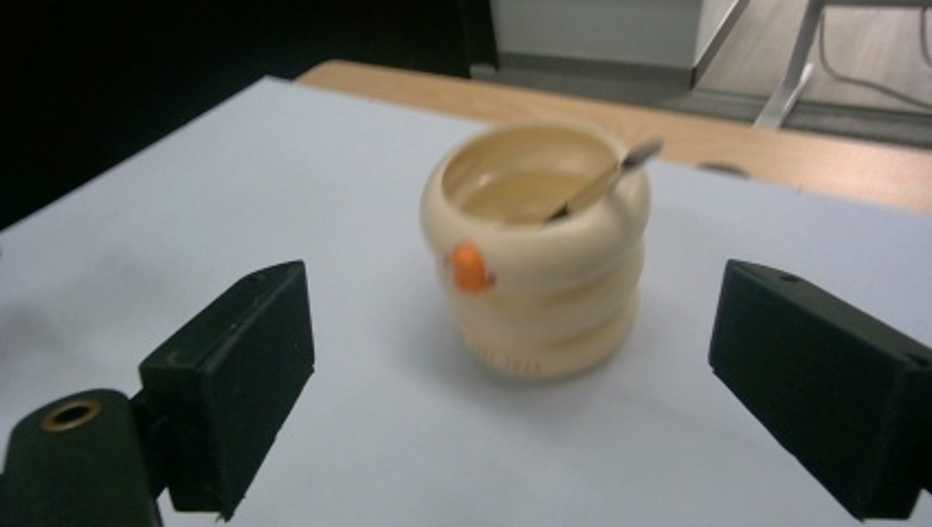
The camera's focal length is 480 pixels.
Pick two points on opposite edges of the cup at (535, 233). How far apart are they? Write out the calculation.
True size ≈ 12.8 cm
Edge pixels: (535, 121), (535, 378)
Size in the image = 378 − 121 = 257 px
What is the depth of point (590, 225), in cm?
18.3
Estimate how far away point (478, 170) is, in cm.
24.7
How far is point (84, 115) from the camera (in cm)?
98.6
